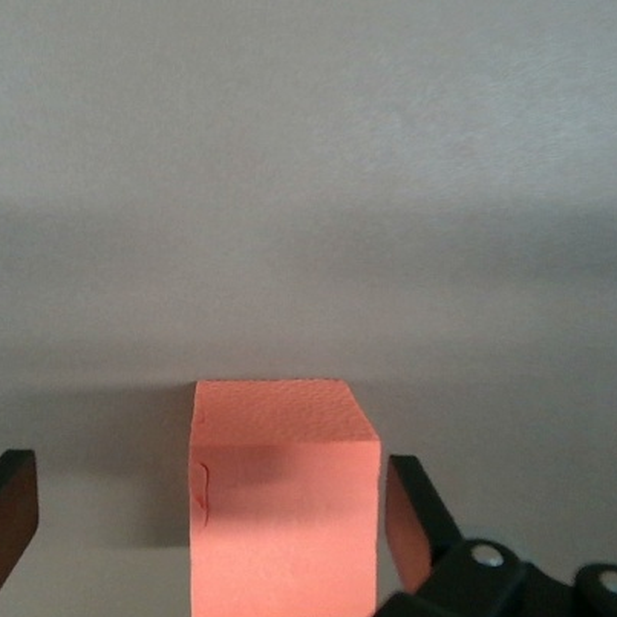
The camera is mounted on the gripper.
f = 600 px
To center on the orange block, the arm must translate right.
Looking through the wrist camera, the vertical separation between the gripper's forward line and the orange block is 0.3 inches down.
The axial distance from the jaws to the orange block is 0.5 inches.
